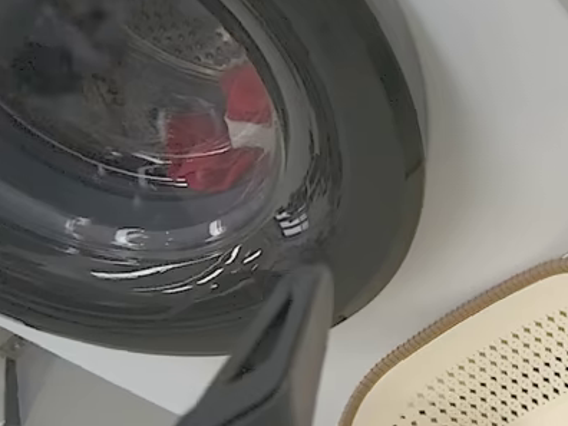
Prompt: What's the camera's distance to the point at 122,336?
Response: Depth: 61.8 cm.

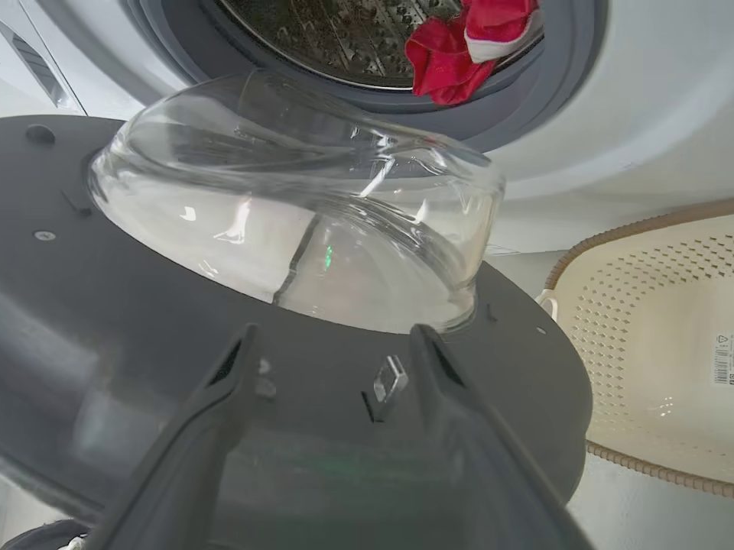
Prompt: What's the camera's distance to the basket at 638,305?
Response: Depth: 44.9 cm.

